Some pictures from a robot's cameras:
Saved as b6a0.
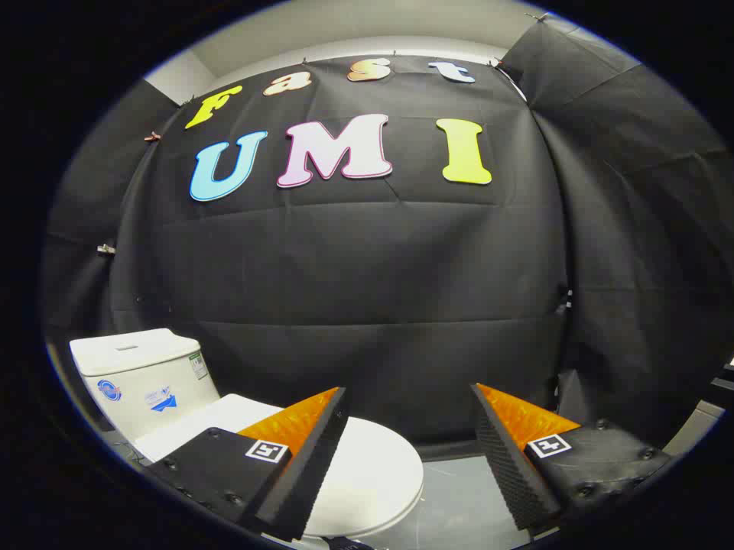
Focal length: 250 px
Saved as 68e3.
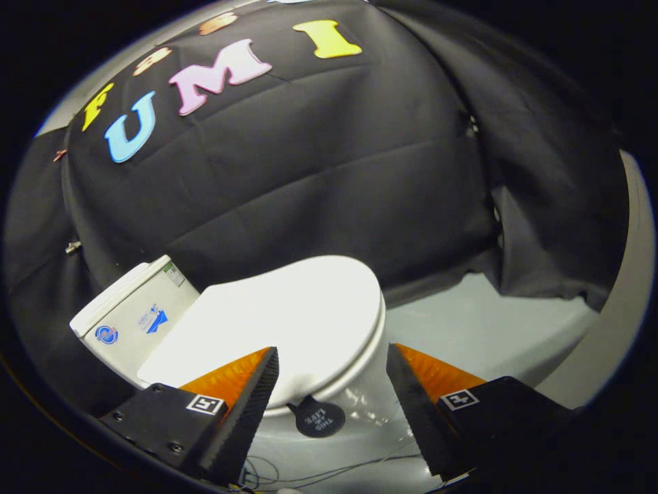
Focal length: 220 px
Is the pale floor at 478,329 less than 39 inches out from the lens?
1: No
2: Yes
2
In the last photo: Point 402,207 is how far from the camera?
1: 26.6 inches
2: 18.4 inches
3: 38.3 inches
1
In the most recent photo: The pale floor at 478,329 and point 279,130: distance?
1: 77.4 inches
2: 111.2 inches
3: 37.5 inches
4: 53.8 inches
3
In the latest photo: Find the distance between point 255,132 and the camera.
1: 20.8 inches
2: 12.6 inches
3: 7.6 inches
1
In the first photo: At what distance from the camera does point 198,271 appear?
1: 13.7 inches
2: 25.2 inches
2
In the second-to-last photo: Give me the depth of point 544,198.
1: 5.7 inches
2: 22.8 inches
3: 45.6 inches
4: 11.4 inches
2
